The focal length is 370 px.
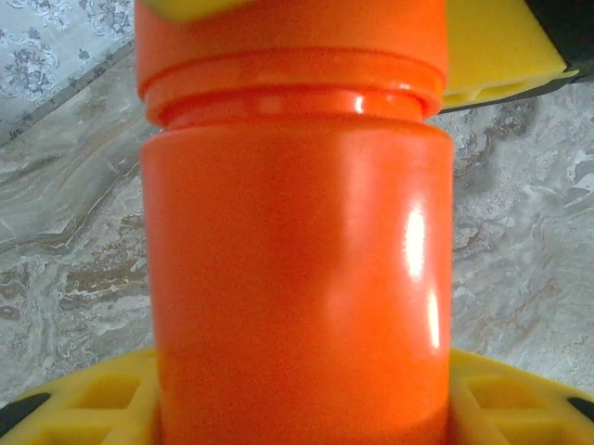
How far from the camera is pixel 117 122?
390 millimetres

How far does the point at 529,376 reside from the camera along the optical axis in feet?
0.21

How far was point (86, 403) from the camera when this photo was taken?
0.06m

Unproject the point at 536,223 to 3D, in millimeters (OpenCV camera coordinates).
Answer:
(233, 1, 358)

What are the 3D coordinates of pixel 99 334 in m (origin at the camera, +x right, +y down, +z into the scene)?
(-0.170, 0.094, 0.304)

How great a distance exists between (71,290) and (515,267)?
404 mm

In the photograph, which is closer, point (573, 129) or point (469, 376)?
point (469, 376)

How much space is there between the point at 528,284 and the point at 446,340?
0.33 m

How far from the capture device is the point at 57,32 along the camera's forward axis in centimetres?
37.2

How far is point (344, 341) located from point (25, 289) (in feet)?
1.20

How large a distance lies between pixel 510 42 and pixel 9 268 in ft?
1.32

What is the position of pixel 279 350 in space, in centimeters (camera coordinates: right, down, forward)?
(-0.3, 1.7, 4.9)

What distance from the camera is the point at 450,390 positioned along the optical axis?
63 millimetres

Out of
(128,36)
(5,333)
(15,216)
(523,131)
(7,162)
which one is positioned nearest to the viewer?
(5,333)

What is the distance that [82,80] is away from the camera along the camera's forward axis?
0.41 metres

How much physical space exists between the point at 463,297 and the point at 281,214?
12.74 inches

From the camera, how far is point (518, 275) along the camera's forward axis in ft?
1.10

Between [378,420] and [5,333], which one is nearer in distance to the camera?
[378,420]

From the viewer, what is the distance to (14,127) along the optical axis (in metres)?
0.39

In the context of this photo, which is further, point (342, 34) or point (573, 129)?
point (573, 129)

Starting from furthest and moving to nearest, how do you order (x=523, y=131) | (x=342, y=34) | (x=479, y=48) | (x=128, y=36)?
(x=128, y=36)
(x=523, y=131)
(x=479, y=48)
(x=342, y=34)

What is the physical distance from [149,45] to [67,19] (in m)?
0.43

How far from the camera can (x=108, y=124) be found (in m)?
0.39
